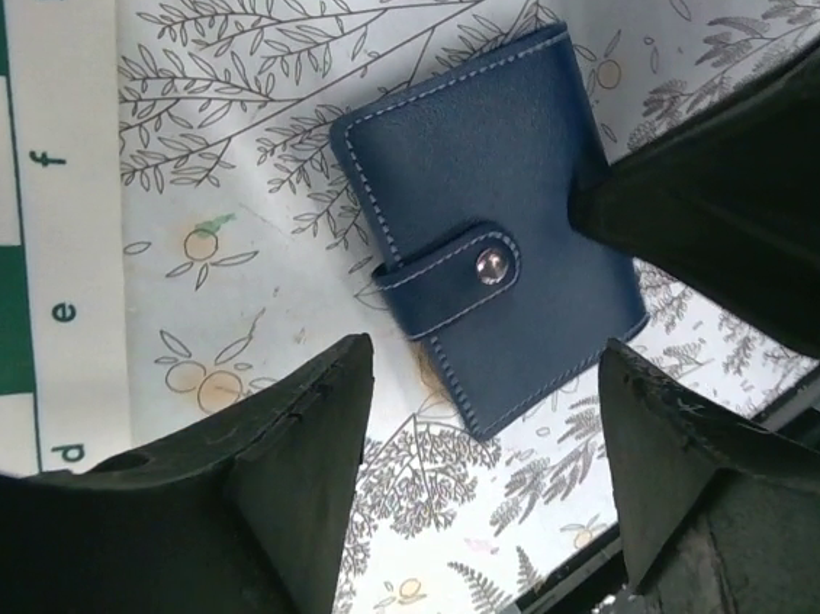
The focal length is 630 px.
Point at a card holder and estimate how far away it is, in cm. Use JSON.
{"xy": [468, 153], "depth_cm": 16.9}
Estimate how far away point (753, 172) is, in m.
0.150
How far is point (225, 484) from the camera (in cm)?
6.8
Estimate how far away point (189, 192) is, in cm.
15.5
